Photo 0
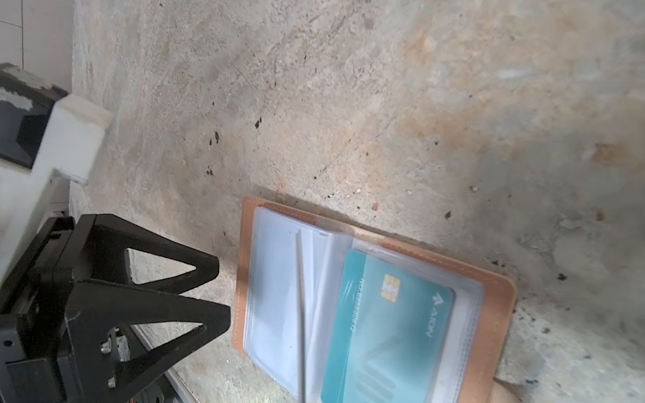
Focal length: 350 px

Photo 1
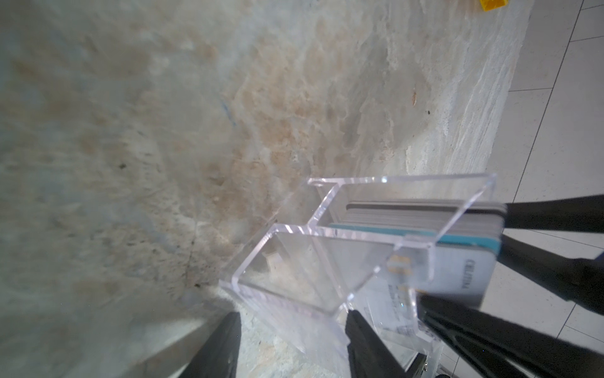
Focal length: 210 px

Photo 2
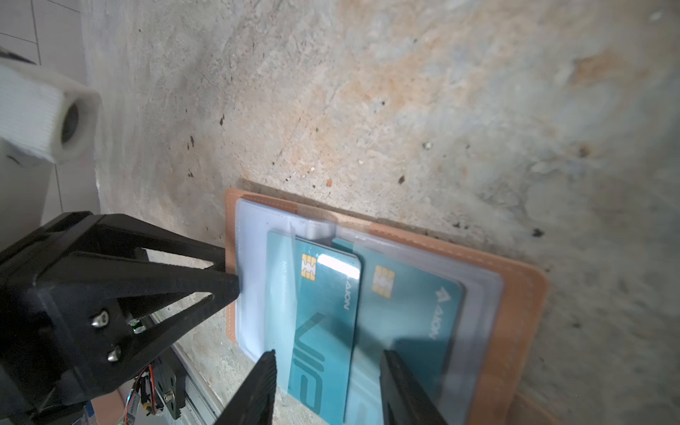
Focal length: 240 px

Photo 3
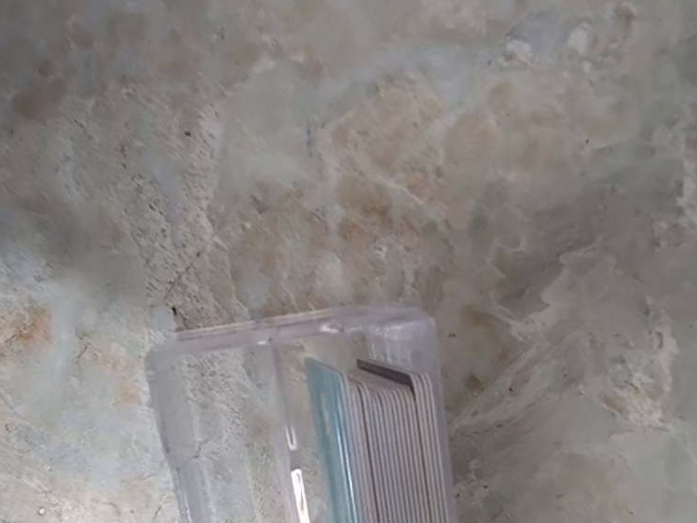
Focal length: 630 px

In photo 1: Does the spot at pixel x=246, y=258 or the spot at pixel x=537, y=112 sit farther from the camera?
Looks like the spot at pixel x=537, y=112.
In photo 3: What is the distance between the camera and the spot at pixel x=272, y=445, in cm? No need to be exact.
Roughly 19 centimeters from the viewpoint.
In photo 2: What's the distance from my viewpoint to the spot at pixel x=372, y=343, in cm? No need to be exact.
That's 10 centimeters.
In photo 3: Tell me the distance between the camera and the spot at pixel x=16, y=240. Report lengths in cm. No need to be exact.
It's about 21 centimeters away.
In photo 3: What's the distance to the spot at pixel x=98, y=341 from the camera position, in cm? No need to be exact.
Somewhere near 20 centimeters.
